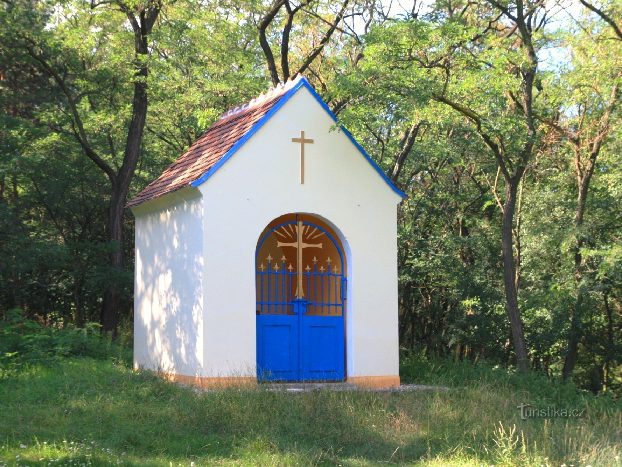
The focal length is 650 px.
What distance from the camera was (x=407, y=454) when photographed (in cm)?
676

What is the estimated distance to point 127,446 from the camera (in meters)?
6.53

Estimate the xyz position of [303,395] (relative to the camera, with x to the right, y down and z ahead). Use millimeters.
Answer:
(-99, 2074, 8312)

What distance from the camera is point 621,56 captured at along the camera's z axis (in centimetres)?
1389

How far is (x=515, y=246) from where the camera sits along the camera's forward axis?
17.8m

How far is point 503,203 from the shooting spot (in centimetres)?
1884

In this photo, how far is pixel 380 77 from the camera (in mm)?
11482

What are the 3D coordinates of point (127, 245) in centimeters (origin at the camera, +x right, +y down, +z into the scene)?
(-642, 42, 2270)

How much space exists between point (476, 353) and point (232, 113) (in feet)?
36.4

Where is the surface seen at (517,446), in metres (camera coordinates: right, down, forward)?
(2.14, 2.21, 6.77)

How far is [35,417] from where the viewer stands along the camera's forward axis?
704cm

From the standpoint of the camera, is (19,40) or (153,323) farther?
(19,40)

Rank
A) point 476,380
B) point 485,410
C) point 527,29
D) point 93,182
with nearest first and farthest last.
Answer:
1. point 485,410
2. point 476,380
3. point 527,29
4. point 93,182

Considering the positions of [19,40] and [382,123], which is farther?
[19,40]

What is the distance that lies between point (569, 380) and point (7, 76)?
57.1 ft

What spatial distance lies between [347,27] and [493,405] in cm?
1267

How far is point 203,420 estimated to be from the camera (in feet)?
24.3

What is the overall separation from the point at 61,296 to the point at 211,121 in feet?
27.9

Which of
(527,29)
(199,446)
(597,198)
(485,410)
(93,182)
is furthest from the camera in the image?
(93,182)

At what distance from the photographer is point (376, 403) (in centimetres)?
823

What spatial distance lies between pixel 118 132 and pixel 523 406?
15.4m

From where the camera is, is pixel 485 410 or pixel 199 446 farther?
pixel 485 410

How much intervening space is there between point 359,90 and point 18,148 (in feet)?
31.6
